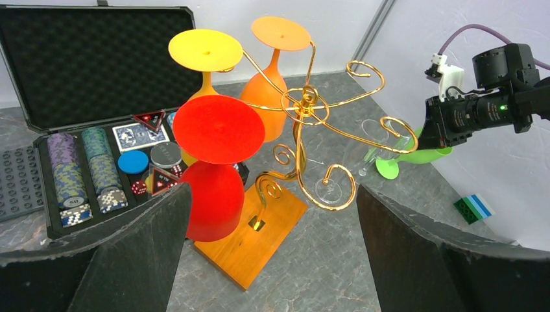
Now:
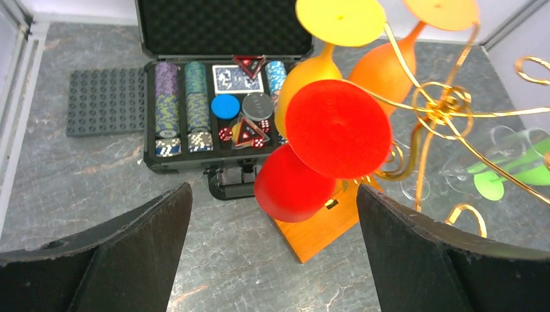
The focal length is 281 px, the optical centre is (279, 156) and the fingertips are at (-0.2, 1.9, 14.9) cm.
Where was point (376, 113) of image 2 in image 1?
[248, 112]
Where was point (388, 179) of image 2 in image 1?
[288, 179]
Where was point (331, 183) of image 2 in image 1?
[238, 188]
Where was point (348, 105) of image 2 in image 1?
[224, 111]
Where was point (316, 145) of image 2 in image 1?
[204, 145]
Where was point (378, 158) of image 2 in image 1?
[257, 143]
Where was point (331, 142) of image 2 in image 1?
[216, 140]
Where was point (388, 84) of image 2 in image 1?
[267, 102]
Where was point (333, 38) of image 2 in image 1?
[205, 67]
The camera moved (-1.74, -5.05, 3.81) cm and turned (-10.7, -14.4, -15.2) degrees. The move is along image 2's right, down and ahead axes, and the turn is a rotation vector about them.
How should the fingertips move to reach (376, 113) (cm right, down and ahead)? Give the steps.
In image 1: (248, 112)
Lens distortion: small
Without the rotation = (248, 112) rotated by (10.7, 14.4, 15.2) degrees = (339, 58)
Parallax in y = 58 − 113 = -55 px
Pixels from centre = 58 − 156 = -98 px
Depth = (focal length × move down − pixels from centre × move ahead) ÷ parallax = (281 × (-5.05) − (-98) × 3.81) ÷ (-55) = (-1419.05 − (-373.38)) ÷ (-55) = -1045.67 ÷ (-55) = 19.0 cm
Right of the camera = (x − centre x) × depth ÷ focal length = (376 − 279) × 19.0 ÷ 281 = 6.6 cm
Down from the camera = (y − centre y) × depth ÷ focal length = (113 − 156) × 19.0 ÷ 281 = -2.9 cm
From the fingertips = (right, down, depth) − fingertips = (6.6, -2.9, 19.0) − (-0.2, 1.9, 14.9) = (6.8, -4.8, 4.1) cm
Between the fingers? no
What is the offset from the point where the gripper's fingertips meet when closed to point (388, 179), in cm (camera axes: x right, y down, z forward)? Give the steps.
In image 1: (288, 179)
Lens distortion: small
Without the rotation = (288, 179) rotated by (10.7, 14.4, 15.2) degrees = (361, 138)
Parallax in y = 138 − 179 = -41 px
Pixels from centre = 138 − 156 = -18 px
Depth = (focal length × move down − pixels from centre × move ahead) ÷ parallax = (281 × (-5.05) − (-18) × 3.81) ÷ (-41) = (-1419.05 − (-68.58)) ÷ (-41) = -1350.47 ÷ (-41) = 32.9 cm
Right of the camera ≈ 12.9 cm
Down from the camera ≈ 2.6 cm
From the fingertips = (right, down, depth) − fingertips = (12.9, 2.6, 32.9) − (-0.2, 1.9, 14.9) = (13.1, 0.7, 18.0) cm
Between the fingers? no
